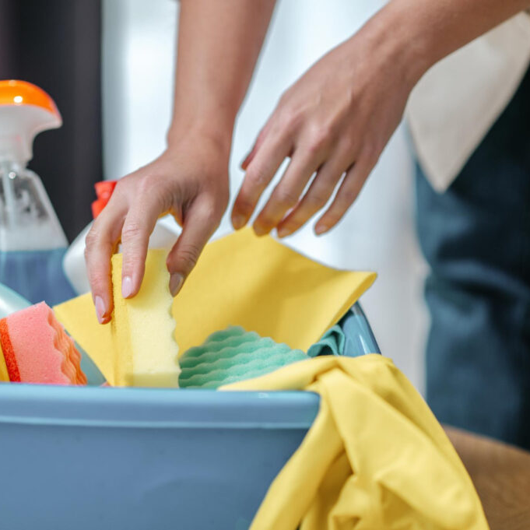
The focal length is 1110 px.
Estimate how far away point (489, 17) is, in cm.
84.6
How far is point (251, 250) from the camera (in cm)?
92.1
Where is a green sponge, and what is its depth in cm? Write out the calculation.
Position in the image: (233, 358)
Edge pixels: (180, 367), (305, 353)
Apparent size = √((305 − 180)² + (367 − 353)²) = 126 px
Real size ≈ 8.4 cm
Depth = focal length × real size ÷ apparent size = 1110 × 8.4 ÷ 126 = 74.0 cm
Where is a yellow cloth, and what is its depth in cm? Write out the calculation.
Position in the image: (238, 297)
Edge pixels: (64, 326), (374, 275)
Apparent size = √((374 − 64)² + (326 − 275)²) = 314 px
Real size ≈ 25.0 cm
Depth = focal length × real size ÷ apparent size = 1110 × 25.0 ÷ 314 = 88.4 cm
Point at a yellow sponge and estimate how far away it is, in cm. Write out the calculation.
Position in the image: (145, 328)
Edge pixels: (146, 386), (149, 250)
Apparent size = √((149 − 146)² + (386 − 250)²) = 136 px
Real size ≈ 8.7 cm
Depth = focal length × real size ÷ apparent size = 1110 × 8.7 ÷ 136 = 71.0 cm
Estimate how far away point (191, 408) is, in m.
0.607
